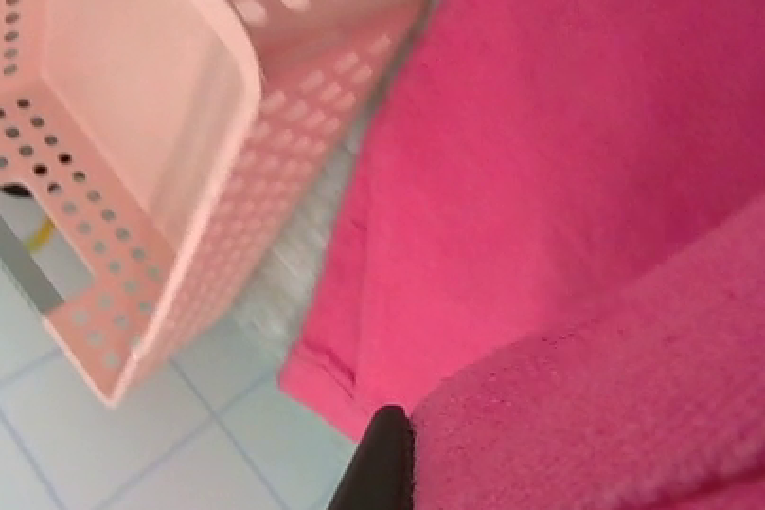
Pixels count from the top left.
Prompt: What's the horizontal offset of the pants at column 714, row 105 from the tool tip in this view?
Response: Right by 7.7 centimeters

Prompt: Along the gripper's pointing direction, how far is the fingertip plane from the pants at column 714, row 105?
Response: 11.3 centimeters

